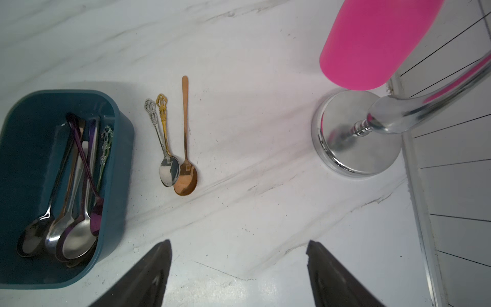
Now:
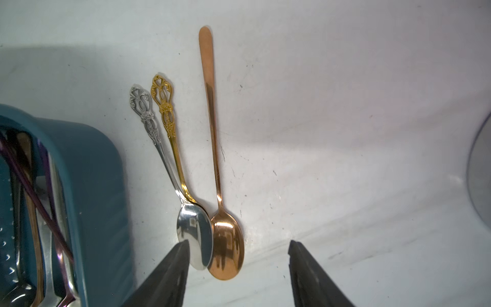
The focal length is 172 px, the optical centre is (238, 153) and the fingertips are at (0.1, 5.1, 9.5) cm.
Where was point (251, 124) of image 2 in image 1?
[205, 116]
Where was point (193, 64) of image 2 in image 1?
[178, 90]
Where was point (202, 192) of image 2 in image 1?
[176, 151]
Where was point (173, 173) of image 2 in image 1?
[161, 141]
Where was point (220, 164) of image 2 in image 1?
[187, 136]
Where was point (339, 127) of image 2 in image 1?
[248, 117]
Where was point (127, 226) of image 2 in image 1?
[129, 170]
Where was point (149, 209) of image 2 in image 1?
[144, 162]
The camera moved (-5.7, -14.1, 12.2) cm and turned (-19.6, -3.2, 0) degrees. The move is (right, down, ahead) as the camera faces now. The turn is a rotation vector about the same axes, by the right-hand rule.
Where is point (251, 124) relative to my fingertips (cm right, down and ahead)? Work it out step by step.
Match in image 1: (205, 116)
Lens distortion: small
Without the rotation = (205, 116) rotated by (19.6, 3.2, 0) degrees = (211, 47)
Parallax in y = 47 - 124 = -77 px
Pixels from centre = 47 - 153 = -106 px
Depth = (focal length × move down - pixels from centre × move ahead) / parallax = (172 × (-14.1) - (-106) × 12.2) / (-77) = (-2425.2 - (-1293.2)) / (-77) = -1132 / (-77) = 14.7 cm
Right of the camera ≈ 1.1 cm
Down from the camera ≈ -2.3 cm
From the fingertips = (right, down, depth) - fingertips = (1.1, -2.3, 14.7) - (0.1, 5.1, 9.5) = (1.0, -7.4, 5.2) cm
Between the fingers? no
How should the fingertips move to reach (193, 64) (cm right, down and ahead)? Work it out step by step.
Match in image 1: (178, 90)
Lens distortion: small, but non-square pixels can throw off triangulation
Depth ≈ 15.3 cm
Right of the camera ≈ -4.0 cm
Down from the camera ≈ -7.4 cm
From the fingertips = (right, down, depth) - fingertips = (-4.0, -7.4, 15.3) - (0.1, 5.1, 9.5) = (-4.1, -12.5, 5.8) cm
Between the fingers? no
